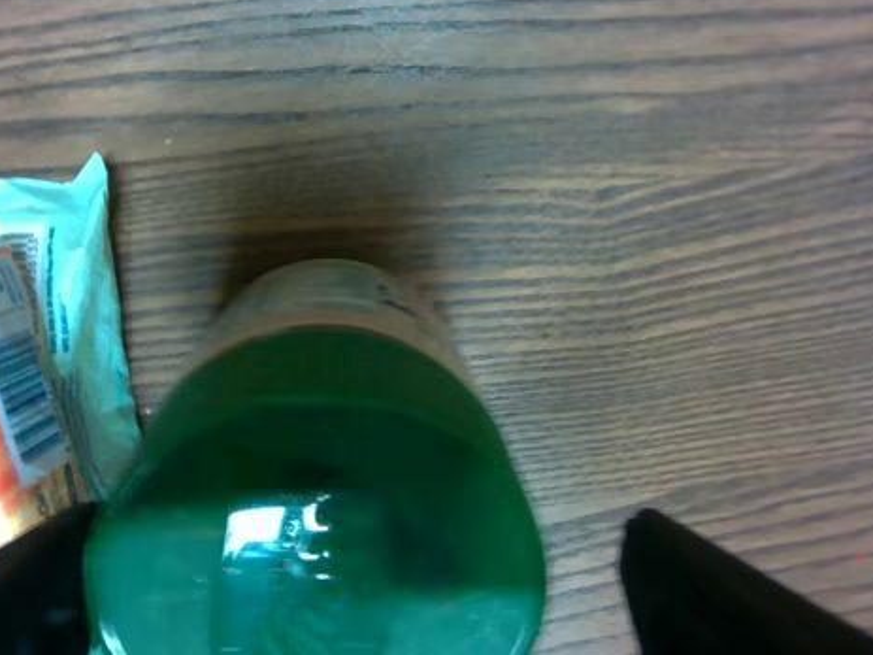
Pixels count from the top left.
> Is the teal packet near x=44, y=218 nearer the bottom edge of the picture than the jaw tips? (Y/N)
N
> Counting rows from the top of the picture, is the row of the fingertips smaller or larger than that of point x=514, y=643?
smaller
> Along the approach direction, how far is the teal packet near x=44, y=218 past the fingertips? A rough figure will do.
62 millimetres
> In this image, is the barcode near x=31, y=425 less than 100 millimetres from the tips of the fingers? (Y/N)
Y
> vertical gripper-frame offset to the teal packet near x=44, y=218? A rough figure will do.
33 millimetres up
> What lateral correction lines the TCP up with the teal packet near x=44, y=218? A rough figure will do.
73 millimetres to the left
